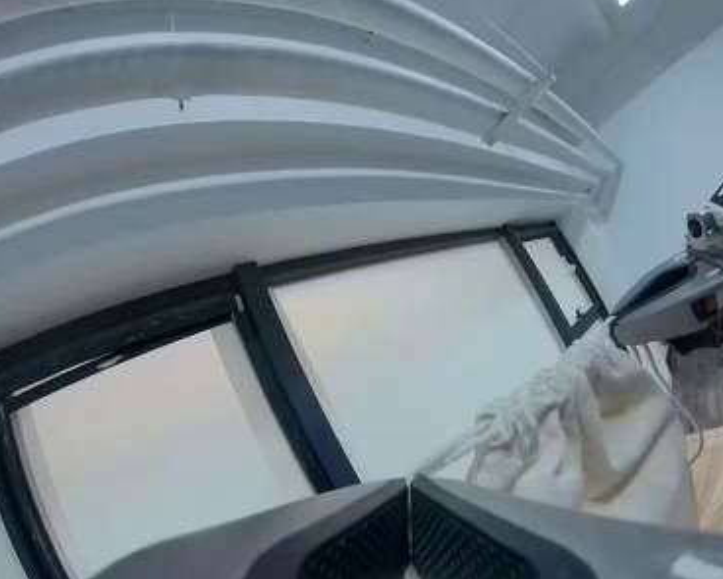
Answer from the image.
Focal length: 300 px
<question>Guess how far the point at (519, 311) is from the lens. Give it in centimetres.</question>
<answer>Somewhere near 158.9 centimetres.</answer>
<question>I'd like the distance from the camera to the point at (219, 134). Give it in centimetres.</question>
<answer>About 77.2 centimetres.</answer>
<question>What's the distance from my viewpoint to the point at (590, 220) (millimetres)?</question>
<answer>Looks like 2111 millimetres.</answer>
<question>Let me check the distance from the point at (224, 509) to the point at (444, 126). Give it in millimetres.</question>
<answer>I'd say 1472 millimetres.</answer>
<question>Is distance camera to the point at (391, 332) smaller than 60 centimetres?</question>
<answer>nope</answer>
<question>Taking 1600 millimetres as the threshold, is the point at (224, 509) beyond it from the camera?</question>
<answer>nope</answer>
